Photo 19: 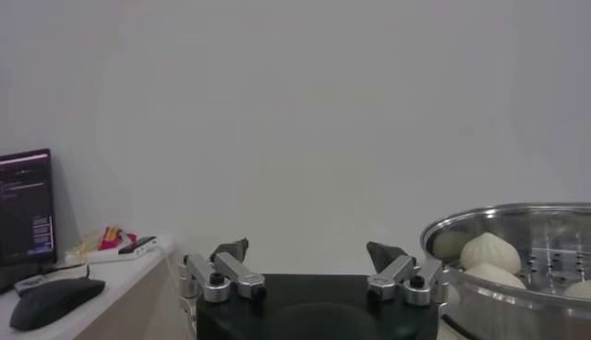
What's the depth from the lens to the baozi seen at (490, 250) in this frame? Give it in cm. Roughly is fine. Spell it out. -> Forty-three centimetres
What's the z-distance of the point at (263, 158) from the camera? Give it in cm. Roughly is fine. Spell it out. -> Sixty-seven centimetres
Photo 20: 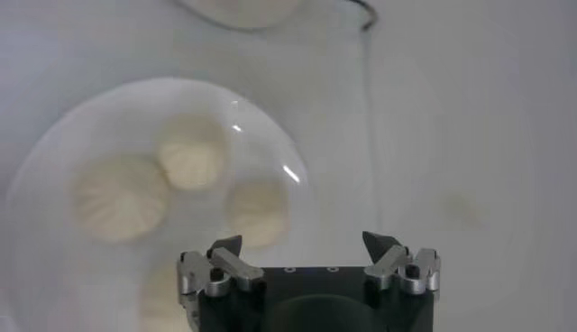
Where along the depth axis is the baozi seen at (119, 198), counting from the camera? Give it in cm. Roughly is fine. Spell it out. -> Twenty-nine centimetres
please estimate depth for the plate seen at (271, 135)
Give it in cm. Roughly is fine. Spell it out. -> Thirty-eight centimetres
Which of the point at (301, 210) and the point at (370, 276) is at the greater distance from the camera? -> The point at (301, 210)
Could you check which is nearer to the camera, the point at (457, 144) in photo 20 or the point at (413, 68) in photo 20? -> The point at (457, 144) in photo 20
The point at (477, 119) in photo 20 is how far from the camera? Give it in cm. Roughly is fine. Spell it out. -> Forty-one centimetres
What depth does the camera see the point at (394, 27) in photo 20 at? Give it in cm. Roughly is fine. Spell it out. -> Fifty-four centimetres
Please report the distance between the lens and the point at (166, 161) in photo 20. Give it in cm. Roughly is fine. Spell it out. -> Thirty-two centimetres
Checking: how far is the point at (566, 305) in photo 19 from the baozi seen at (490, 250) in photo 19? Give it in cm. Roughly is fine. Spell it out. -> Nineteen centimetres
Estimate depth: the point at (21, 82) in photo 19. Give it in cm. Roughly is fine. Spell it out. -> Sixty-eight centimetres
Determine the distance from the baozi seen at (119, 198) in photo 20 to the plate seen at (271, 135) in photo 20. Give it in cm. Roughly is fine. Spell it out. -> Eighteen centimetres
